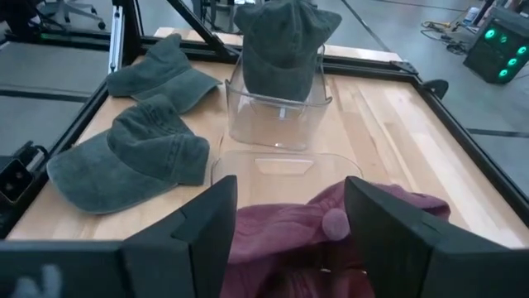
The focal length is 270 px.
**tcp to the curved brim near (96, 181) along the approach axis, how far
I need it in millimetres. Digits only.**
205

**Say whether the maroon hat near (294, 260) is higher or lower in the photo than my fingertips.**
lower

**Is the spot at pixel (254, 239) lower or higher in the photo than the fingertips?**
lower

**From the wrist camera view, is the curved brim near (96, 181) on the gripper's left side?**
yep

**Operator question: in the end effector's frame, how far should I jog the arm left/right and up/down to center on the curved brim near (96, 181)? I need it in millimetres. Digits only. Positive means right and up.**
(-219, -99)

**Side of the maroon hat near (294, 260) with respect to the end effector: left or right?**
right

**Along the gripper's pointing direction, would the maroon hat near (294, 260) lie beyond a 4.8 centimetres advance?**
yep

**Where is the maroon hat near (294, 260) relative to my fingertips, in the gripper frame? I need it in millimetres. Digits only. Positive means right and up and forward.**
(13, -91, 63)

